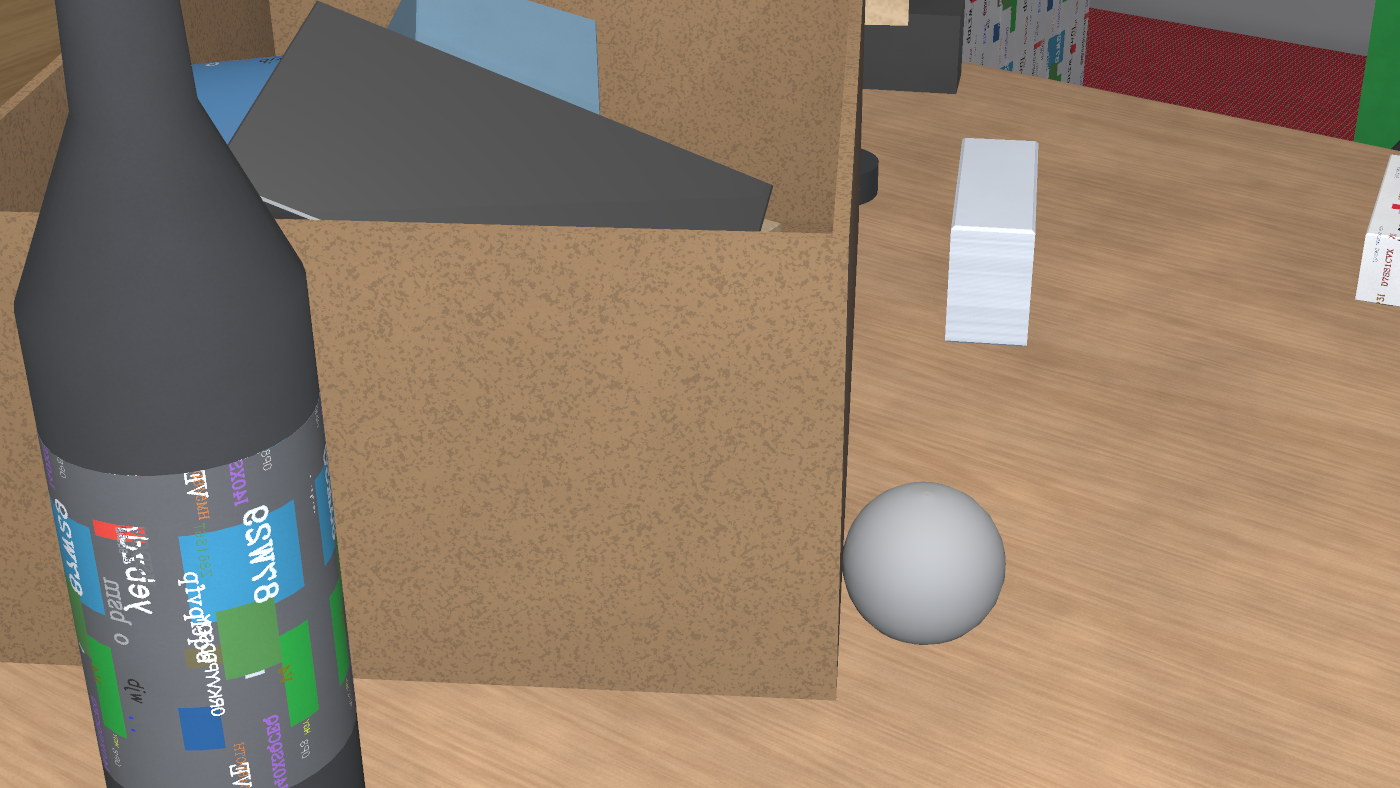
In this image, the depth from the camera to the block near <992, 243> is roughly 87.9 cm.
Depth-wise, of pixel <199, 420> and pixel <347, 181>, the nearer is pixel <199, 420>.
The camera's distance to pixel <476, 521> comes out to 65.2 cm.
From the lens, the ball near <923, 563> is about 66.8 cm away.
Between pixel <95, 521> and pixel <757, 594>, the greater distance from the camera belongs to pixel <757, 594>.
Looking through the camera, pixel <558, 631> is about 67.1 cm away.
